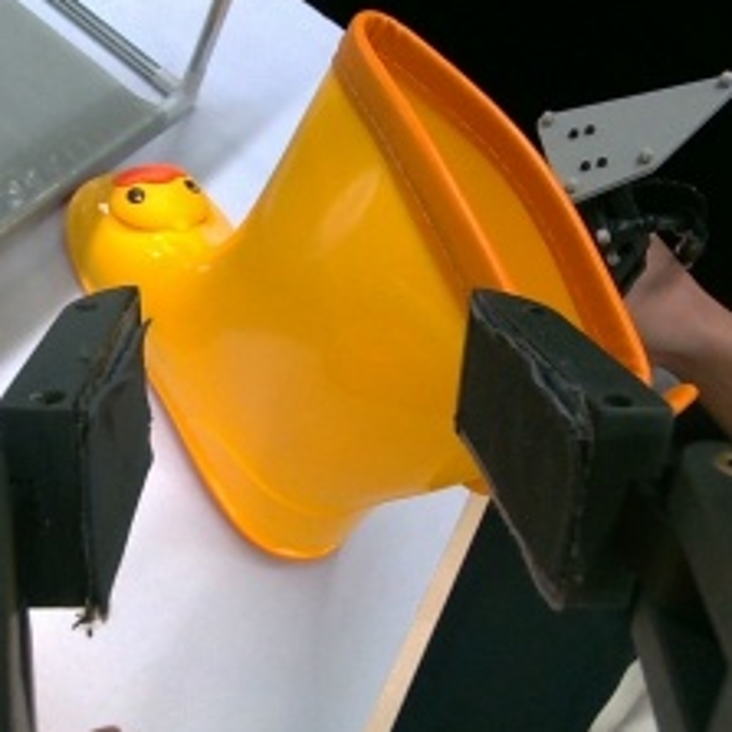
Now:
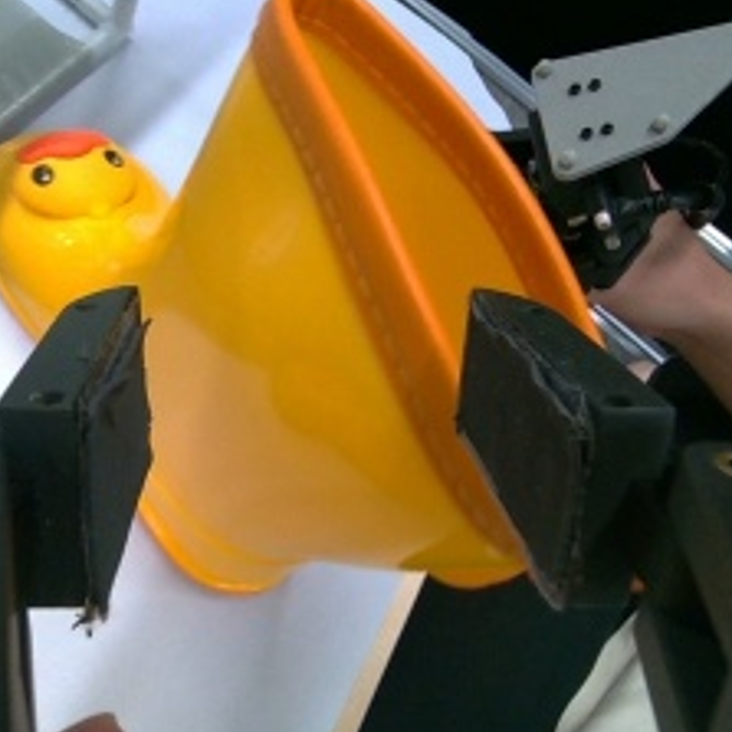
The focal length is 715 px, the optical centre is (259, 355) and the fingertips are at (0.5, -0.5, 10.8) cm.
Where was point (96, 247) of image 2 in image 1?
[178, 255]
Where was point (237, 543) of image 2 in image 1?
[304, 509]
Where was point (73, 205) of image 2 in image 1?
[160, 220]
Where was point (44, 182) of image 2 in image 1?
[137, 201]
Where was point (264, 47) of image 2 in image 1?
[342, 63]
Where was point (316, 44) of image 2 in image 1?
[383, 63]
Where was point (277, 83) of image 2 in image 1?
[354, 85]
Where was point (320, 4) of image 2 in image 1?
[382, 39]
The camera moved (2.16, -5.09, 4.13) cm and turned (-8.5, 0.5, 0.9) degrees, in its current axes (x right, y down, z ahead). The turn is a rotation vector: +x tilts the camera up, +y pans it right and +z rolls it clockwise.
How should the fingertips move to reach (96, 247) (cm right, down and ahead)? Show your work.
Same point in image 1: (178, 255)
Lens distortion: small
Without the rotation = (178, 255) rotated by (8.5, -0.5, -0.9) degrees = (166, 145)
Parallax in y = 145 - 247 = -102 px
Pixels from centre = 145 - 355 = -210 px
Depth = (focal length · move down - pixels from centre · move ahead) / parallax = (715 · (-5.09) - (-210) · 4.13) / (-102) = (-3639.35 - (-867.3)) / (-102) = -2772.05 / (-102) = 27.2 cm
Right of the camera = (x - centre x) · depth / focal length = (96 - 259) · 27.2 / 715 = -6.2 cm
Down from the camera = (y - centre y) · depth / focal length = (247 - 355) · 27.2 / 715 = -4.1 cm
Offset = (right, down, depth) - fingertips = (-6.2, -4.1, 27.2) - (0.5, -0.5, 10.8) = (-6.7, -3.6, 16.4) cm
Is that point where the fingertips would close? no
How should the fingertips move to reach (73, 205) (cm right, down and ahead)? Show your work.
Same point in image 1: (160, 220)
Lens distortion: small
Without the rotation = (160, 220) rotated by (8.5, -0.5, -0.9) degrees = (146, 108)
Parallax in y = 108 - 205 = -97 px
Pixels from centre = 108 - 355 = -247 px
Depth = (focal length · move down - pixels from centre · move ahead) / parallax = (715 · (-5.09) - (-247) · 4.13) / (-97) = (-3639.35 - (-1020.11)) / (-97) = -2619.24 / (-97) = 27.0 cm
Right of the camera = (x - centre x) · depth / focal length = (73 - 259) · 27.0 / 715 = -7.0 cm
Down from the camera = (y - centre y) · depth / focal length = (205 - 355) · 27.0 / 715 = -5.7 cm
Offset = (right, down, depth) - fingertips = (-7.0, -5.7, 27.0) - (0.5, -0.5, 10.8) = (-7.5, -5.2, 16.2) cm
Is that point where the fingertips would close? no
